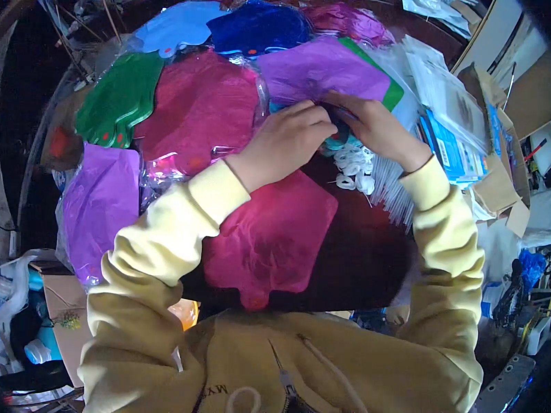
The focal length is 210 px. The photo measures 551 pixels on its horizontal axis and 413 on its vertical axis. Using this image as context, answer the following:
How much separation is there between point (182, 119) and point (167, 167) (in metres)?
0.09

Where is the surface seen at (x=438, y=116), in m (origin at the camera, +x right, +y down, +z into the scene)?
(0.303, -0.162, 0.275)

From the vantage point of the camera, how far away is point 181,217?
20.1cm

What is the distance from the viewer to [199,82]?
1.053 feet

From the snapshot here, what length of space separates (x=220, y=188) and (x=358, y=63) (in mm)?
336

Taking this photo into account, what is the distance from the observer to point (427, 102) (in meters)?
0.28

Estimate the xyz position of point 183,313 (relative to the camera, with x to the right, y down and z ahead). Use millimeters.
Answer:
(-352, 420, 692)

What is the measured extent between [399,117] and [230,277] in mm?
403

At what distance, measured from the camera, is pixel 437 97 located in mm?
274

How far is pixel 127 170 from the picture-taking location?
0.28 metres

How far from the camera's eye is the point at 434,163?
0.660 ft

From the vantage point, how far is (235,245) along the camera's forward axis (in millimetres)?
322

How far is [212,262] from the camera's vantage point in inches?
12.53

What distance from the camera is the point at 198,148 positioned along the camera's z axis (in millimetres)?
276

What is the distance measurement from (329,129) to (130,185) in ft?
1.02

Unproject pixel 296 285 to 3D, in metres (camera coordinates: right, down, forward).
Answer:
(0.034, 0.125, 0.319)

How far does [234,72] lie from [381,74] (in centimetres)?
27.8
